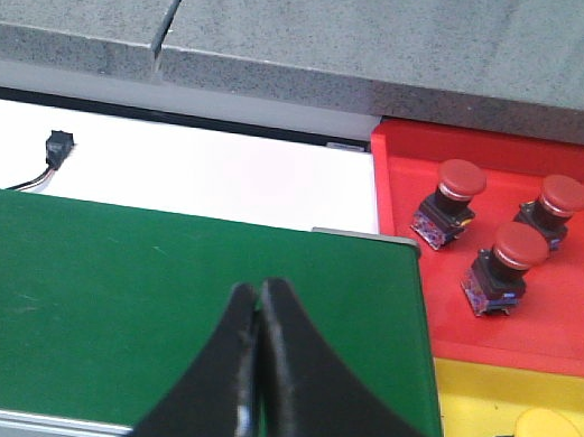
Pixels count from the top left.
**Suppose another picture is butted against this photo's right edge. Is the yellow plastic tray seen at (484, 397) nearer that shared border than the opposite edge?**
yes

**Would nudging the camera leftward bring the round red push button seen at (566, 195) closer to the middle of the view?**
no

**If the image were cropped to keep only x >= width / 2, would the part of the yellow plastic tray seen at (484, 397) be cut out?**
no

